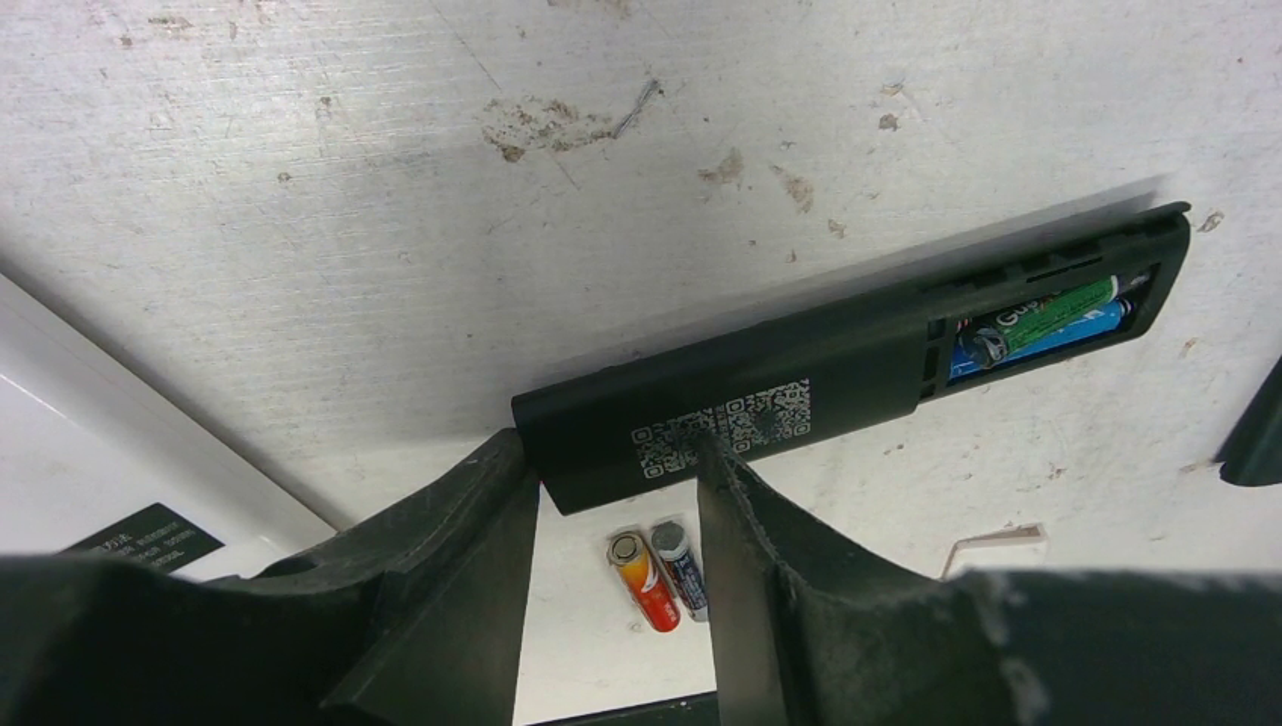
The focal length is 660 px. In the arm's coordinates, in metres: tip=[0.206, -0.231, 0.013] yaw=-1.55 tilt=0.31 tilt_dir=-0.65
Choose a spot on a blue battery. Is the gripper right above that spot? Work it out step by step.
Blue battery: pixel (1101, 321)
Going straight down, the gripper lands at: (615, 445)
Error right in the picture ≈ 0.113 m
Error up in the picture ≈ 0.023 m
Picture right, in the arm's axes = (cos(yaw), sin(yaw)) = (cos(-1.55), sin(-1.55)) = (0.021, -1.000)
Picture up, in the arm's axes = (-sin(yaw), cos(yaw)) = (1.000, 0.021)
Move = error right × picture right + error up × picture up = 0.113 × (0.021, -1.000) + 0.023 × (1.000, 0.021) = (0.025, -0.113) m
New position = tip + move = (0.206, -0.231) + (0.025, -0.113) = (0.231, -0.344) m
Distance to move = √(0.025² + (-0.113)²) = 0.116 m
Lined up (within 0.02 m)? 0.116 ≥ 0.02, so no
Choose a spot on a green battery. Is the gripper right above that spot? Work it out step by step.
Green battery: pixel (1003, 331)
Going straight down, the gripper lands at: (615, 445)
Error right in the picture ≈ 0.087 m
Error up in the picture ≈ 0.024 m
Picture right, in the arm's axes = (cos(yaw), sin(yaw)) = (cos(-1.55), sin(-1.55)) = (0.021, -1.000)
Picture up, in the arm's axes = (-sin(yaw), cos(yaw)) = (1.000, 0.021)
Move = error right × picture right + error up × picture up = 0.087 × (0.021, -1.000) + 0.024 × (1.000, 0.021) = (0.026, -0.086) m
New position = tip + move = (0.206, -0.231) + (0.026, -0.086) = (0.232, -0.317) m
Distance to move = √(0.026² + (-0.086)²) = 0.090 m
Lined up (within 0.02 m)? 0.090 ≥ 0.02, so no
